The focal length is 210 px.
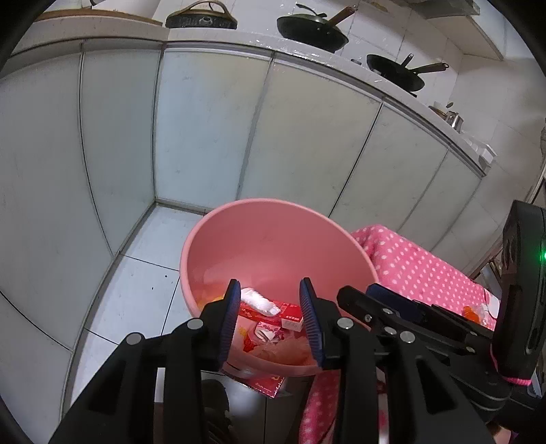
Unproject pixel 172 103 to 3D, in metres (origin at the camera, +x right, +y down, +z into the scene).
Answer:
(-0.346, -0.448, 0.578)

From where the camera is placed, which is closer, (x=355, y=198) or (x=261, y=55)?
(x=261, y=55)

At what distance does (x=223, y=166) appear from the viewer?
75.3 centimetres

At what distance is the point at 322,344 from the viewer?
0.233 feet

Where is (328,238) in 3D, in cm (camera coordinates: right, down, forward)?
(8.0, 0.9, 29.4)

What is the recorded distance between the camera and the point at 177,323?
0.555 m

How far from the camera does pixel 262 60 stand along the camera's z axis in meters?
0.492

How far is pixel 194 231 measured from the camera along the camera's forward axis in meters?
0.208

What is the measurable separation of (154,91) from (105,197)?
1.306ft

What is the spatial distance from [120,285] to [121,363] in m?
0.709

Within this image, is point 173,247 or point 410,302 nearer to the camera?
point 410,302

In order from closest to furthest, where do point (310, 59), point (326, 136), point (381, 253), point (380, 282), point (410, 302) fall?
point (410, 302)
point (380, 282)
point (381, 253)
point (310, 59)
point (326, 136)

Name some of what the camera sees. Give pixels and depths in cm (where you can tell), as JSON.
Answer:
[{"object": "dotted cloth", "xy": [419, 259], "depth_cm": 28.8}, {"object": "counter", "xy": [259, 41]}, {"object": "cabinet doors", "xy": [204, 129], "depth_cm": 65.2}, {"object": "floor tiles", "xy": [136, 283], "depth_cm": 59.7}, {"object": "white wad", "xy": [259, 302], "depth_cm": 34.8}, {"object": "red packet", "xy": [290, 313], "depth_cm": 33.9}]

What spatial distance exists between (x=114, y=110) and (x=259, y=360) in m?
0.638

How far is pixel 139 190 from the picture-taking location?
2.239 ft

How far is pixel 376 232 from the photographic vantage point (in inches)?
12.15

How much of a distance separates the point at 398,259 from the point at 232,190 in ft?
2.238

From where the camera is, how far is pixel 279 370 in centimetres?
13.3
